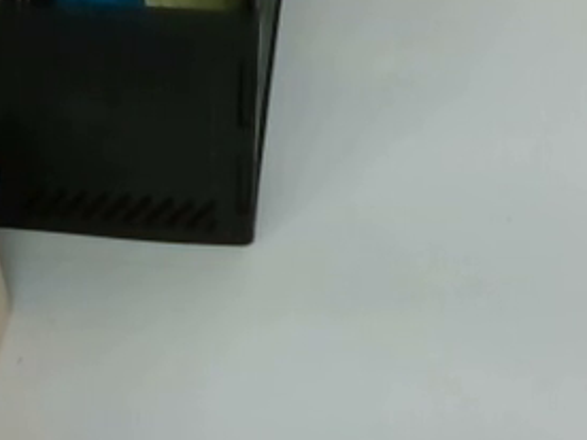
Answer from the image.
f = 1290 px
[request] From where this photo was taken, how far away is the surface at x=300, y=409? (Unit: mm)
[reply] 364 mm
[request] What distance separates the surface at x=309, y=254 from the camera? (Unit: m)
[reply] 0.403 m
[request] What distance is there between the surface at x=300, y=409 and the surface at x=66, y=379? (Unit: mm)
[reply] 68 mm
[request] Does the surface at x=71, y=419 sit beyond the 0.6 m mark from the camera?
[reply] no
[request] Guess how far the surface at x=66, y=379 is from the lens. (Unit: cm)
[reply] 36.7 cm
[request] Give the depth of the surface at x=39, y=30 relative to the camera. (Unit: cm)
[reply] 34.0 cm
